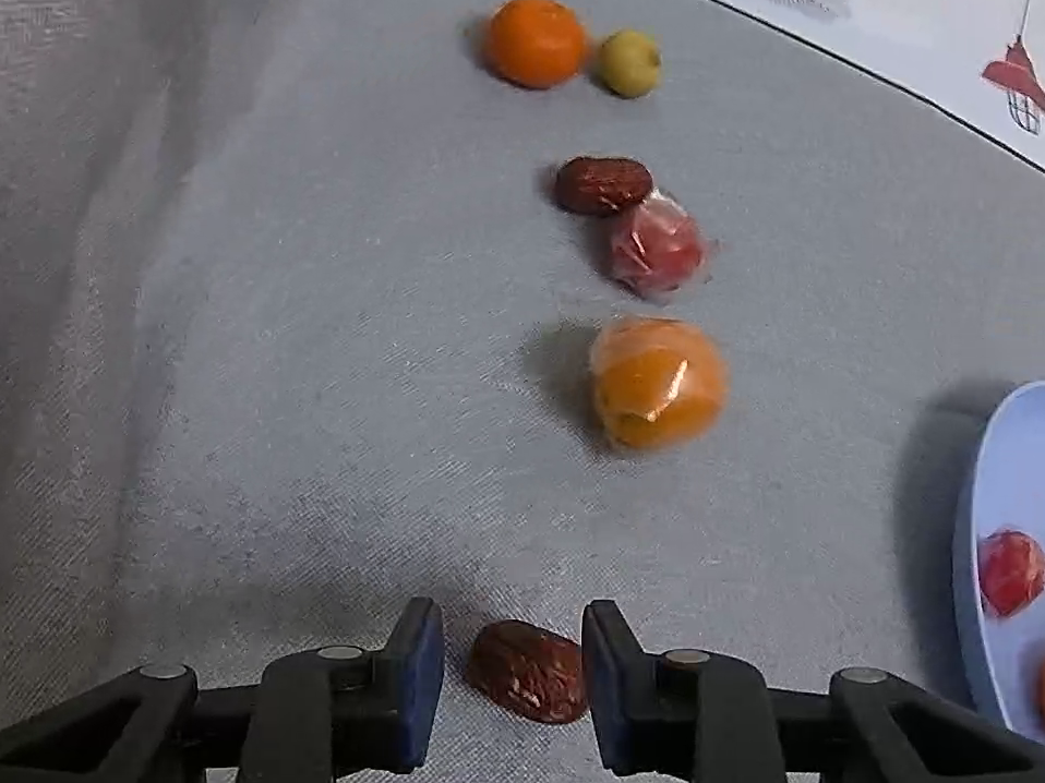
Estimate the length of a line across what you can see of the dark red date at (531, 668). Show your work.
True size: about 2.2 cm
Opposite edges: (514, 714), (546, 629)
Size in the image = sqrt((546 - 514)^2 + (714 - 629)^2) = 91 px
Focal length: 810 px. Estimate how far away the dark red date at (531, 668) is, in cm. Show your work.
Depth = focal length * true size / size in the image = 810 * 2.2 / 91 = 19.6 cm
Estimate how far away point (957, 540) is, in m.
0.250
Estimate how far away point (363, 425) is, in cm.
21.3
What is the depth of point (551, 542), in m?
0.218
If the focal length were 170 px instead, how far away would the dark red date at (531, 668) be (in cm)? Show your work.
Depth = focal length * true size / size in the image = 170 * 2.2 / 91 = 4.1 cm
